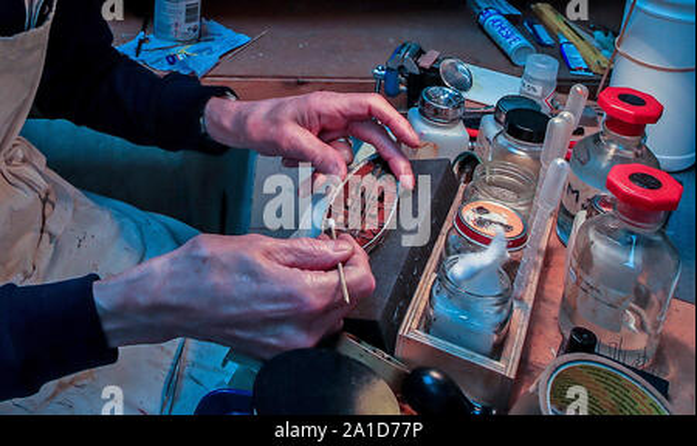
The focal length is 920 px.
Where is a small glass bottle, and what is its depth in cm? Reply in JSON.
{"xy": [624, 267], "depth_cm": 62.9}
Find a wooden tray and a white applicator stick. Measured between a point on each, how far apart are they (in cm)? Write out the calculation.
Wooden tray: pixel (459, 358), depth ~ 60.5 cm
White applicator stick: pixel (339, 264), depth ~ 62.6 cm
Difference across the image ~ 10.0 cm
Depth difference = 62.6 - 60.5 = 2.1 cm
Distance = sqrt(difference across the image**2 + depth difference**2) = sqrt(10.0**2 + 2.1**2) = 10.2 cm
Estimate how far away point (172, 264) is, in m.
0.630
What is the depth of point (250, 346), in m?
0.636
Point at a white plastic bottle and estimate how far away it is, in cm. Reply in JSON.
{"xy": [439, 124], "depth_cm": 81.7}
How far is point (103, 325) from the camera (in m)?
0.650
